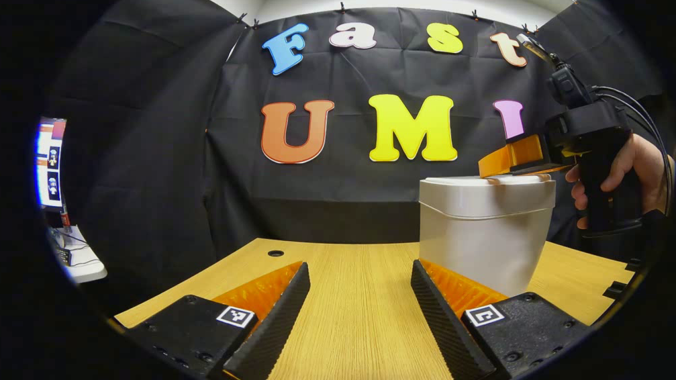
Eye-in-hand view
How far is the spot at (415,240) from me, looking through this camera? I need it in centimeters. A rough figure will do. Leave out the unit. 76
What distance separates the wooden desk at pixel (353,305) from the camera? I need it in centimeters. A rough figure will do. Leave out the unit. 38
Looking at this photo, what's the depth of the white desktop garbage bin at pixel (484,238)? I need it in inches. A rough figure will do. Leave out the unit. 9
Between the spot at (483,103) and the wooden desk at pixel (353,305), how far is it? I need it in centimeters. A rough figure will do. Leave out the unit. 91
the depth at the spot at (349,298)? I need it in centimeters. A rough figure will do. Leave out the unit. 41
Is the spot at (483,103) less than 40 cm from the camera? No.
